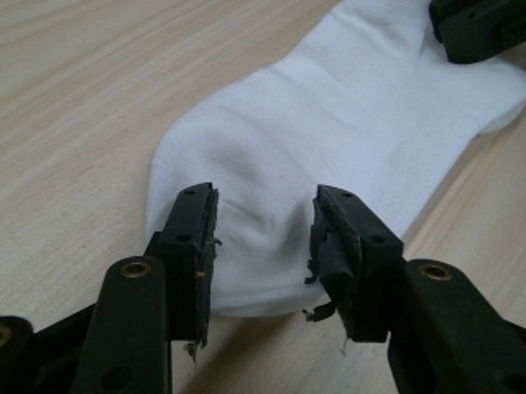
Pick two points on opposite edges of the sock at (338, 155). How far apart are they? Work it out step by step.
Real size ≈ 8.2 cm
Edges: (268, 68), (403, 235)
Apparent size = √((403 − 268)² + (235 − 68)²) = 215 px
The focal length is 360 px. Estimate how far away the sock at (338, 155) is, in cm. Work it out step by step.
Distance = focal length × real size ÷ apparent size = 360 × 8.2 ÷ 215 = 13.7 cm
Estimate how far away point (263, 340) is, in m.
0.103
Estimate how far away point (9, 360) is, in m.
0.051
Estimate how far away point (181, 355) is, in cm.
9.9
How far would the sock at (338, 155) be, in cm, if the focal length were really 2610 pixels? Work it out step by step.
Distance = focal length × real size ÷ apparent size = 2610 × 8.2 ÷ 215 = 99.5 cm
